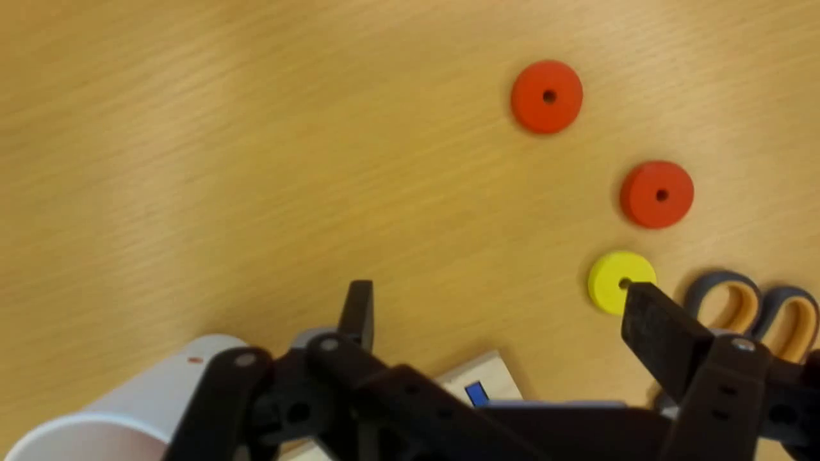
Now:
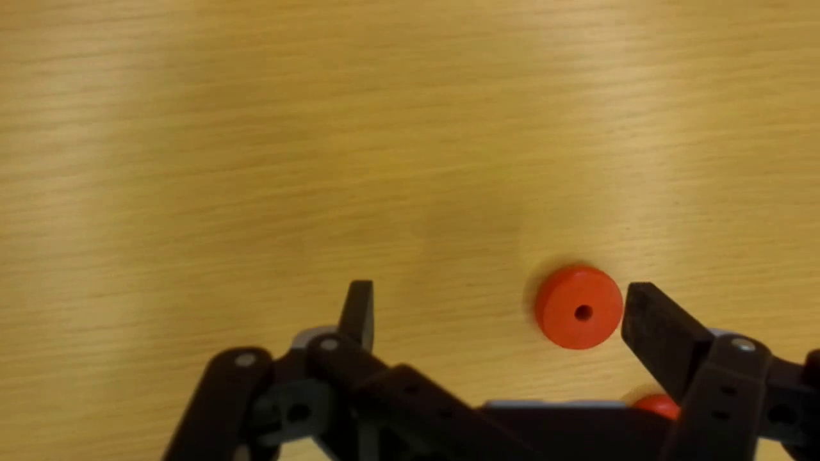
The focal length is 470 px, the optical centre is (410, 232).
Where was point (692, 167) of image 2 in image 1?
out of view
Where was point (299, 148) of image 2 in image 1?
[309, 19]
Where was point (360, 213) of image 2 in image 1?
[365, 58]
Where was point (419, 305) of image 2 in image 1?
[430, 124]
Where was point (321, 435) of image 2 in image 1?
on the gripper
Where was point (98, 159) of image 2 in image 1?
[180, 67]
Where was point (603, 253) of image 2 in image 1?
[566, 40]
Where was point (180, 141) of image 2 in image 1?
[229, 37]
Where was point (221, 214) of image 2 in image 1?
[268, 86]
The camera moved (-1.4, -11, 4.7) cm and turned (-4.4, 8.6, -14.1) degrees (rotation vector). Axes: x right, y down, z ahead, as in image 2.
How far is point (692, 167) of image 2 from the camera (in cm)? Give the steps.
In image 1: out of view, so can't triangulate
Estimated depth ≈ 19.3 cm
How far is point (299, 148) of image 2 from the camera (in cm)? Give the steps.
In image 1: (309, 19)
Lens distortion: small
Without the rotation = (309, 19) rotated by (4.4, -8.6, 14.1) degrees = (292, -64)
Disparity in y = -64 - 148 = -212 px
Pixels from centre = -64 - 232 = -296 px
Depth = (focal length · move down - pixels from centre · move ahead) / disparity = (470 · (-11) - (-296) · 4.7) / (-212) = (-5170 - (-1391.2)) / (-212) = -3778.8 / (-212) = 17.8 cm
